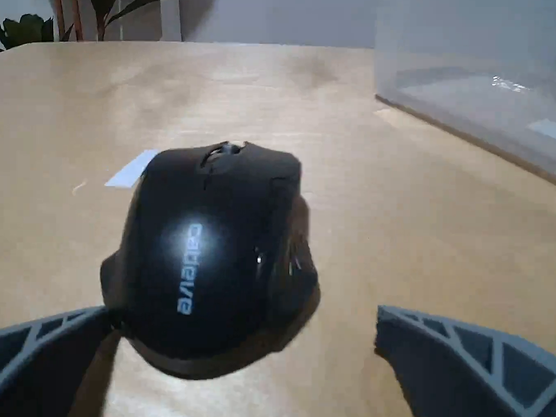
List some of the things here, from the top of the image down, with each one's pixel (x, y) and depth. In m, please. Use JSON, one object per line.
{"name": "white paper piece", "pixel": [126, 177], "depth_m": 0.211}
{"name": "black computer mouse", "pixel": [212, 271], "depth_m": 0.101}

